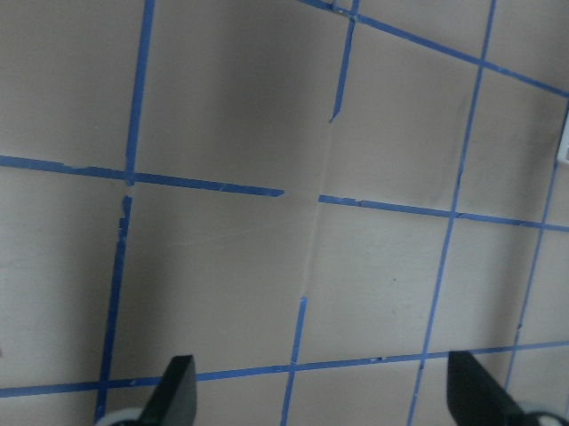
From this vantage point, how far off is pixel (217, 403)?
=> 52.8 cm.
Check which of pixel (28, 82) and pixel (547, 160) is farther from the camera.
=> Pixel (547, 160).
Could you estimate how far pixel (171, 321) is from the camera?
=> 48.6 cm.
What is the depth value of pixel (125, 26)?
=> 41.8 cm.
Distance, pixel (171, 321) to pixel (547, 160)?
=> 69.2 cm.
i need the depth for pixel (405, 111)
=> 58.6 cm.
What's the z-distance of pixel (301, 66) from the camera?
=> 50.8 cm.
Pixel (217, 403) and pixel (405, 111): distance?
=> 47.1 cm.
